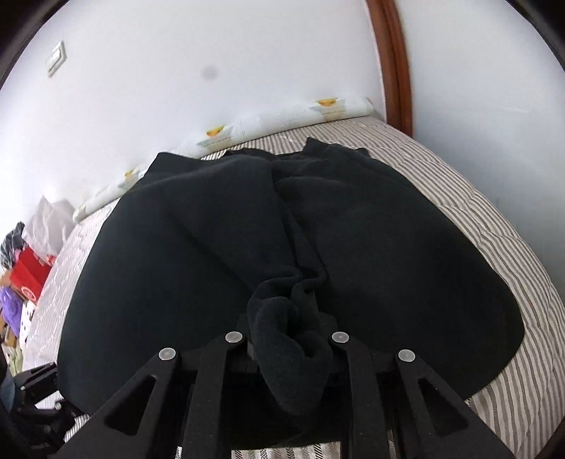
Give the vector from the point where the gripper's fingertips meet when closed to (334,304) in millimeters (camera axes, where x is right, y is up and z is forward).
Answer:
(29, -2, -3)

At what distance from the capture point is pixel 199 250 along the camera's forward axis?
0.510 ft

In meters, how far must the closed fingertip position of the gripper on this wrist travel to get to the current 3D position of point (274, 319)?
0.043

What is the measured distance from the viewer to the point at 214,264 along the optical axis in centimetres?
15.0

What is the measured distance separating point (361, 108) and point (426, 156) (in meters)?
0.200

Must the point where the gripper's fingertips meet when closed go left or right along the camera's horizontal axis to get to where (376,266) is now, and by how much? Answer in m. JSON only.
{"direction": "right", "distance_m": 0.059}

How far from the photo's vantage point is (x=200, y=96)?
34.5 centimetres

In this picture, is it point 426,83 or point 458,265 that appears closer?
point 458,265

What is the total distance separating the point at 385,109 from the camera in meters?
0.405

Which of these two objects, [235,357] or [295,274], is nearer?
[235,357]

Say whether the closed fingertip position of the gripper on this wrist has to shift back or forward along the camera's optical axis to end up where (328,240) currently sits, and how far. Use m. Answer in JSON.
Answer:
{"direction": "forward", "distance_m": 0.024}

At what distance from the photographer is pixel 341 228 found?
0.156m

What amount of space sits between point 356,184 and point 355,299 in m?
0.106

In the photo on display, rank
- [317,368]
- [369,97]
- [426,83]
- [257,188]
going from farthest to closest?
[369,97] → [426,83] → [257,188] → [317,368]

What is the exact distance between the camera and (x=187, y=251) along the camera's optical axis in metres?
0.155

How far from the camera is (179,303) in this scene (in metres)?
0.138

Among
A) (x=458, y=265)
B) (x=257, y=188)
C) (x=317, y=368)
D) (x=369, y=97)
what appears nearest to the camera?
(x=317, y=368)

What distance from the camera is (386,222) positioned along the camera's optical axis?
0.151 m

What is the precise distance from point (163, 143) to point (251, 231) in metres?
0.413

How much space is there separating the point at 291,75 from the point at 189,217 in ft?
1.228

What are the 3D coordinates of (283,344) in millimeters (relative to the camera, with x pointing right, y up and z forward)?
(-1, -38, 74)

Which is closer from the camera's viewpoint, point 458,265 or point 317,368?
point 317,368

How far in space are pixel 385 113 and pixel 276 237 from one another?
471 mm

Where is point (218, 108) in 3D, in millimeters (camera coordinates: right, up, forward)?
(-140, 274, 370)

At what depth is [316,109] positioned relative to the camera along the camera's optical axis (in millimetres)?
370

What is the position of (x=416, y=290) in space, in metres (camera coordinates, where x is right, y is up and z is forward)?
(0.085, -0.032, 0.120)

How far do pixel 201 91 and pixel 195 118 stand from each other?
60mm
